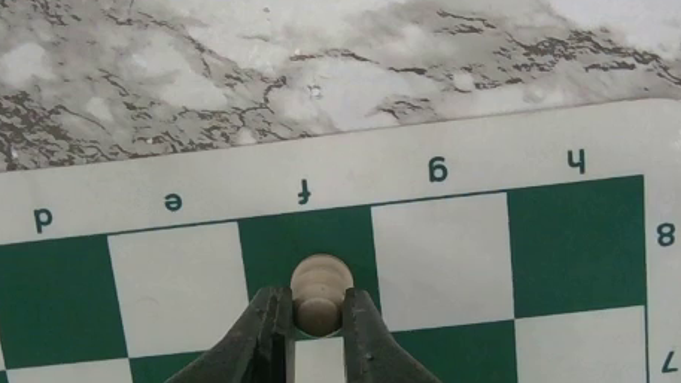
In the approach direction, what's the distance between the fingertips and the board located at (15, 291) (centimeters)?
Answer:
2.2 centimeters
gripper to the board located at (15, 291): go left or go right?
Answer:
left
